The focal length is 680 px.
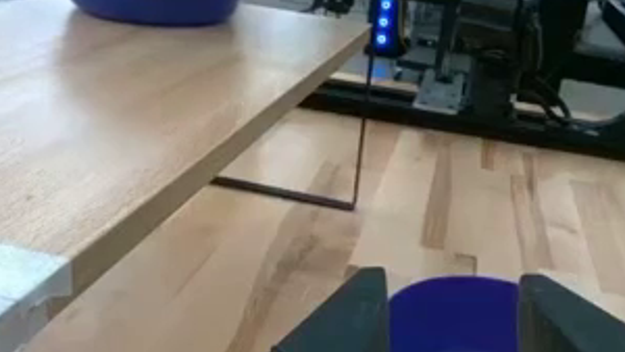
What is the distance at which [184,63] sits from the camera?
1.137ft

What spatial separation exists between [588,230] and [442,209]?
4.93 inches

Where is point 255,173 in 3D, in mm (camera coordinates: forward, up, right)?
(598, 2, -47)

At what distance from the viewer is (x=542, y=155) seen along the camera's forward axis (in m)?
0.71

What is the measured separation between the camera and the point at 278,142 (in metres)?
0.67

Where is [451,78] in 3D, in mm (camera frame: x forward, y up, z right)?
(820, 121, 172)

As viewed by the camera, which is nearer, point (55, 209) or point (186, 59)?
point (55, 209)

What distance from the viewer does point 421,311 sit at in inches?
13.84

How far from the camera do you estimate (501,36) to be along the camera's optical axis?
693 millimetres

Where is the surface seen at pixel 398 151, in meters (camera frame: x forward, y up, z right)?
(0.677, 0.025, 0.089)

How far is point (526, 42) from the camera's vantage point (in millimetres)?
717

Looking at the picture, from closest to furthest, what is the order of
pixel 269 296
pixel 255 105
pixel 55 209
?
pixel 55 209, pixel 255 105, pixel 269 296

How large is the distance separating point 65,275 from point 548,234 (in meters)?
0.44

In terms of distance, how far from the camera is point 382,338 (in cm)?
8.5

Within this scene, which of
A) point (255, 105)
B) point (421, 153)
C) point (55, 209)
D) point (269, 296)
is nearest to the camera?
point (55, 209)

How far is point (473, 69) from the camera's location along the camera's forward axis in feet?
2.42

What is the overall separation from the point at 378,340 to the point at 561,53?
1076 millimetres

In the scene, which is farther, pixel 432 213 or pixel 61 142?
pixel 432 213

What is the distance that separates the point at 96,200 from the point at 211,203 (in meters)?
0.34

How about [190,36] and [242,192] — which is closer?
[190,36]

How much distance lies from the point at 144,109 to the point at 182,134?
0.03m

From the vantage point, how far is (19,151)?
226 mm

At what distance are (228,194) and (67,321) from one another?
0.627 ft
